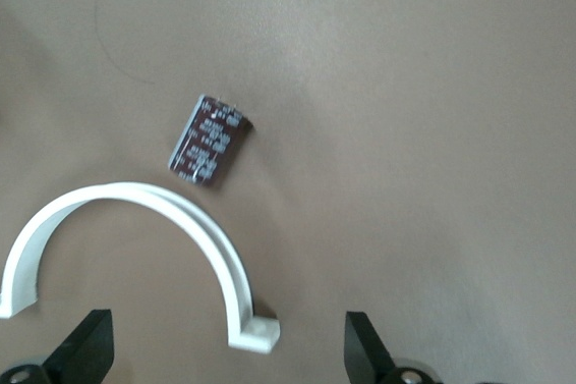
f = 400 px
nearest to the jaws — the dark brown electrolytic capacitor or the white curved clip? The white curved clip.
